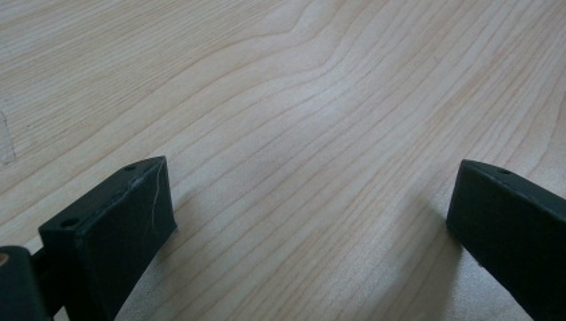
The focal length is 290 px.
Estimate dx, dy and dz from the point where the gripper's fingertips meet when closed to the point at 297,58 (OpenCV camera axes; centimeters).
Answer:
(-0.3, -5.3, 1.5)

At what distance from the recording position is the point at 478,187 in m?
0.075

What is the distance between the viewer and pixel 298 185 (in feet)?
0.344

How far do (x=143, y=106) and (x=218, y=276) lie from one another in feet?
0.244

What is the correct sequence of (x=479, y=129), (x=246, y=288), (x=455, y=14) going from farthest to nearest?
(x=455, y=14) → (x=479, y=129) → (x=246, y=288)

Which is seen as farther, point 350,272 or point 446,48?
point 446,48

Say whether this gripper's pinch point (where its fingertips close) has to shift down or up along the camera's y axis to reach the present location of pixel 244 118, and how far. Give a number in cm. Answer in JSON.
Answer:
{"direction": "up", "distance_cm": 2.4}

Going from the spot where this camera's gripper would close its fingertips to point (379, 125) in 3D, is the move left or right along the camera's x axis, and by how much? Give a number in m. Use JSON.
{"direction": "right", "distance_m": 0.029}

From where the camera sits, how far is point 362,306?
0.089m

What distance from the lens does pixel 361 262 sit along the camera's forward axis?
9.4cm

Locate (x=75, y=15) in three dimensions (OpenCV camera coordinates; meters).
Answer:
(-0.101, -0.071, 0.140)

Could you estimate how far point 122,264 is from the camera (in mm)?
65

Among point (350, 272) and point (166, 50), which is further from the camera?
point (166, 50)

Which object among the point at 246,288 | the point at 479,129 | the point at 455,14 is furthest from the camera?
the point at 455,14

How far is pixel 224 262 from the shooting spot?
0.094 metres

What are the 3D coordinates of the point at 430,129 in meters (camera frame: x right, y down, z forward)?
(0.058, -0.012, 0.113)

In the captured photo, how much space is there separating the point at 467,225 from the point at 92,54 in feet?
0.527

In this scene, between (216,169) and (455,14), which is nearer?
(216,169)

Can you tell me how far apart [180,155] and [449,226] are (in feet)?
0.324

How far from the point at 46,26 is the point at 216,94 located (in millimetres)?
94

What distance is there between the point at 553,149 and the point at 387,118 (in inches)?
2.46

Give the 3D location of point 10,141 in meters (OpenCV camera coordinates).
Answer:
(-0.107, -0.008, 0.112)

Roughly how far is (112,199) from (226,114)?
0.204ft

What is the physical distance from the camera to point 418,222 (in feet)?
0.324

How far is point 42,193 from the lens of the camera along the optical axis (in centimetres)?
10.4

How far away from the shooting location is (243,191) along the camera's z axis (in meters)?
0.104

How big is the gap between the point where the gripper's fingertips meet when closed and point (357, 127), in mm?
28
